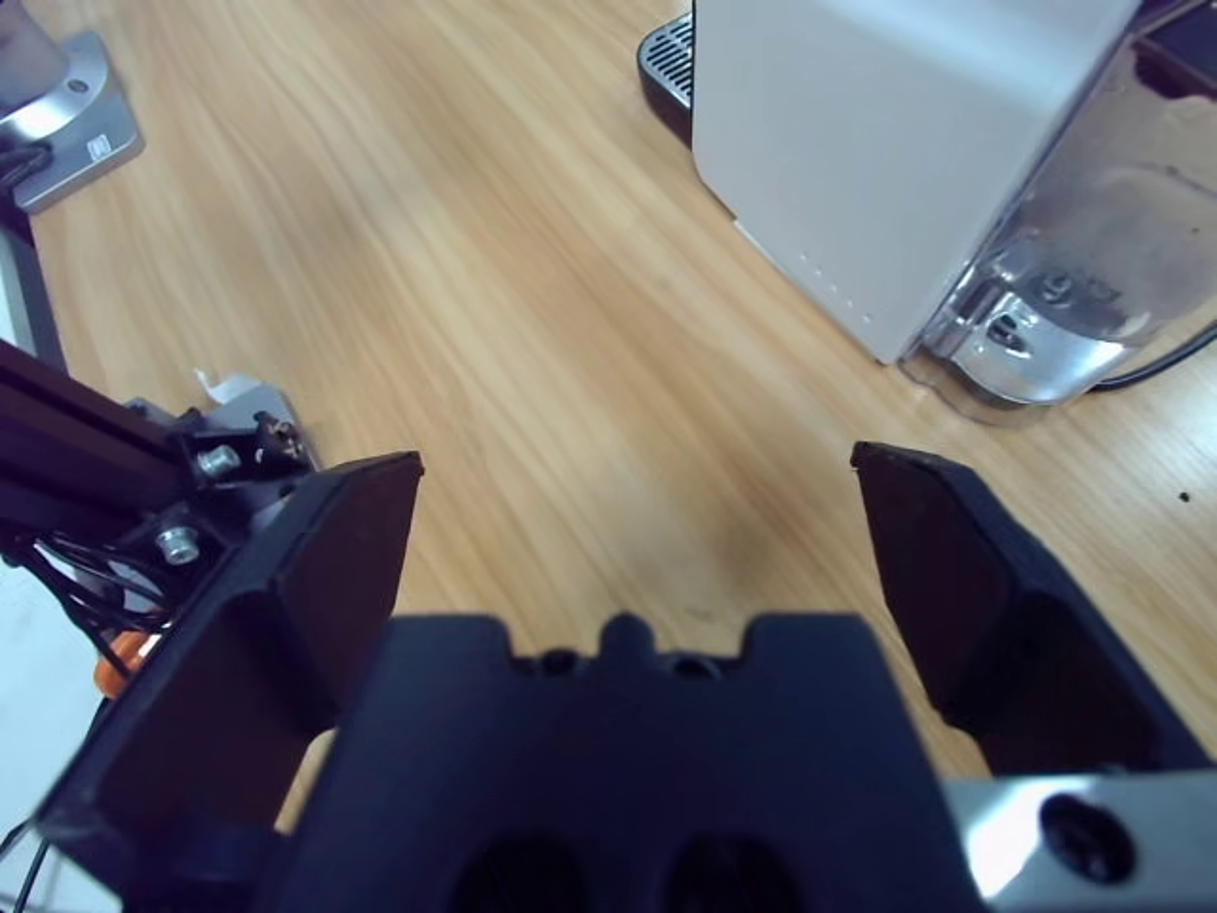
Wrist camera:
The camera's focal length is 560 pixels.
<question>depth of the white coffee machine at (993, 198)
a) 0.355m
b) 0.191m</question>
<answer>b</answer>
